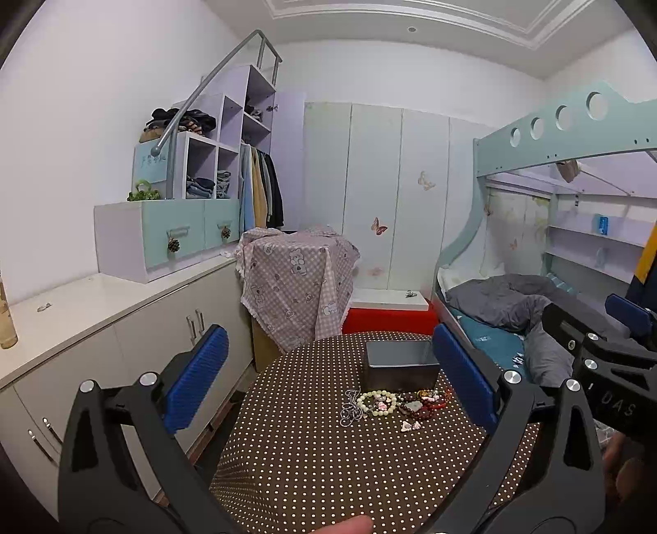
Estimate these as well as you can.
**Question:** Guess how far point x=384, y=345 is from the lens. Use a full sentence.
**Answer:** The estimated depth of point x=384, y=345 from the camera is 48.0 cm.

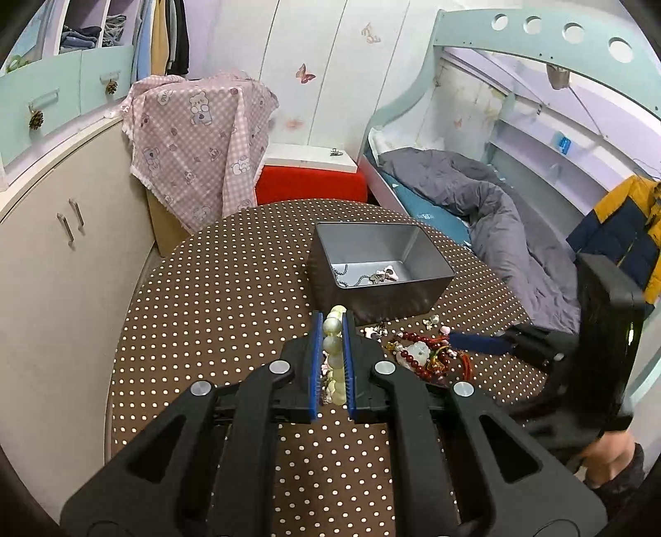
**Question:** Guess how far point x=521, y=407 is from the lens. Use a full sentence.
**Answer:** The estimated depth of point x=521, y=407 from the camera is 9.9 cm.

